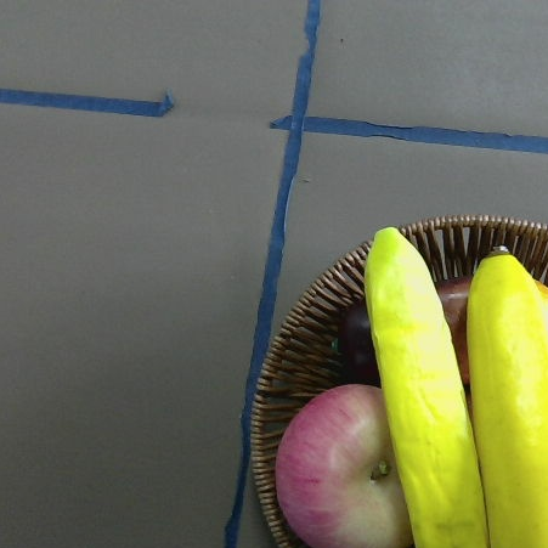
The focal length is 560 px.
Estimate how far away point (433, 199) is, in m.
0.349
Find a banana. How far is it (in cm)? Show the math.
Location: (433, 438)
Opposite edges: (388, 414), (464, 399)
Span in pixels = √((464 - 388)² + (414 - 399)²) = 77 px
True span ≈ 3.3 cm
Depth = focal length · true span / span in pixels = 560 · 3.3 / 77 = 24.0 cm
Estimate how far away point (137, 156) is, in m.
0.375
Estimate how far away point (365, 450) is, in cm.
25.7
